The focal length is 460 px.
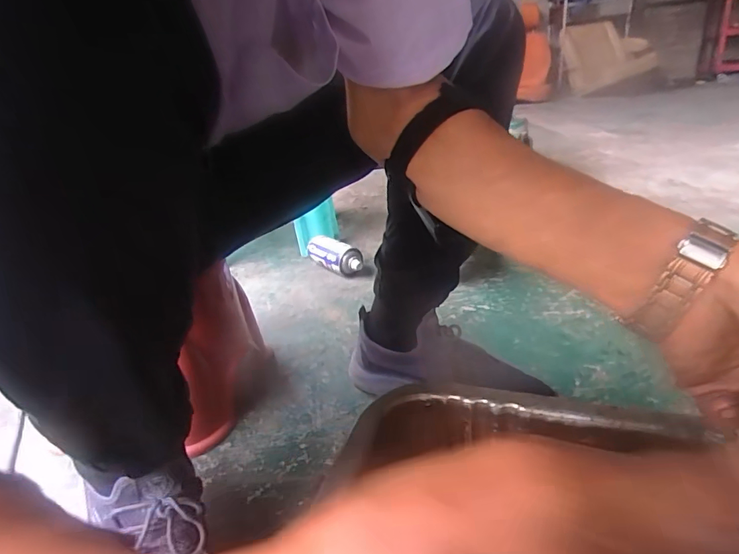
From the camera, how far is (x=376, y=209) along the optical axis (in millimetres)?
1526

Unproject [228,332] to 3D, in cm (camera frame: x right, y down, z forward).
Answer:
(-19.1, 7.6, 61.8)

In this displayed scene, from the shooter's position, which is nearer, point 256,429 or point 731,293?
point 731,293

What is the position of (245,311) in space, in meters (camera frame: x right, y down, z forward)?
(-0.182, 0.050, 0.669)

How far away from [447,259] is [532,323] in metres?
0.265

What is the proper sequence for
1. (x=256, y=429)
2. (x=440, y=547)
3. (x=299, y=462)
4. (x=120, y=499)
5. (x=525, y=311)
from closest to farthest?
(x=440, y=547) → (x=120, y=499) → (x=299, y=462) → (x=256, y=429) → (x=525, y=311)

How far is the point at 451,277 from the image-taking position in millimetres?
565

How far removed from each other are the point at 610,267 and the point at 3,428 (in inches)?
17.39

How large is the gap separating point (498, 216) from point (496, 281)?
24.31 inches

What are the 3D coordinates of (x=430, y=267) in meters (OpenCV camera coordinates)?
(0.075, -0.012, 0.562)

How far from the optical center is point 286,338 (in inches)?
30.81

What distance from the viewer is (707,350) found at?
235 mm

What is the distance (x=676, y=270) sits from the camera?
0.228 m

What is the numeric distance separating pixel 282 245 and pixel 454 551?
1085 millimetres

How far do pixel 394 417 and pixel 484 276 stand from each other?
21.54 inches

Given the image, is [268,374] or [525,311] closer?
[268,374]

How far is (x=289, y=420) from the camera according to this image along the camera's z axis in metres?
0.582

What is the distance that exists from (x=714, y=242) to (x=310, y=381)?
529mm

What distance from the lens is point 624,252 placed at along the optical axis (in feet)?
0.805

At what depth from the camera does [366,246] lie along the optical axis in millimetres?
1170

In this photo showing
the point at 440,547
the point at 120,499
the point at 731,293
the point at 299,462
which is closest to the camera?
the point at 440,547

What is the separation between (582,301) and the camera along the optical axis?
0.790 metres

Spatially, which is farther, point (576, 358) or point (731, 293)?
point (576, 358)
